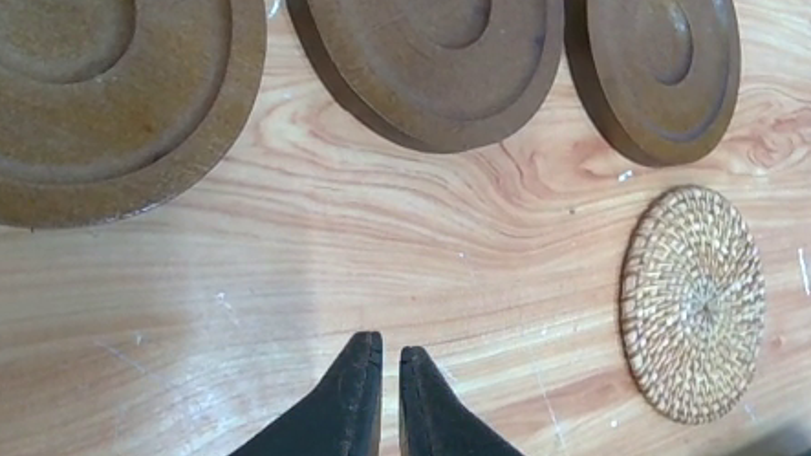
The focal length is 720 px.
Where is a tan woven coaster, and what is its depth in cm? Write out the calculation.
Pixel: (694, 284)
Edge pixels: (692, 187), (692, 422)
Apparent size = 422 - 187 = 235 px
True size ≈ 10.6 cm
Distance from the camera = focal length · true size / apparent size = 720 · 10.6 / 235 = 32.5 cm
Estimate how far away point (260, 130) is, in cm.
20.8
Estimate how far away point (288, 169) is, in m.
0.212
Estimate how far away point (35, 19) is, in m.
0.170
